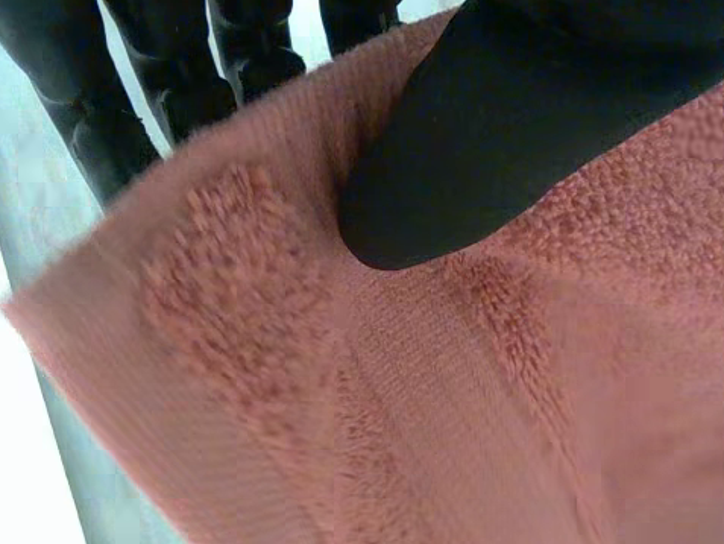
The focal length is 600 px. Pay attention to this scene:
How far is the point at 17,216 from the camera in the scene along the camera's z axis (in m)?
0.638

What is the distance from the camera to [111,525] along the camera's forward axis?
0.572m

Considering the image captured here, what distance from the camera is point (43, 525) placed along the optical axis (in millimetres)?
513

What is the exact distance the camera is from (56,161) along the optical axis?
2.139 feet

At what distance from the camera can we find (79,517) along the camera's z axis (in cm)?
57.1

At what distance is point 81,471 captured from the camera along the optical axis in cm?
58.2
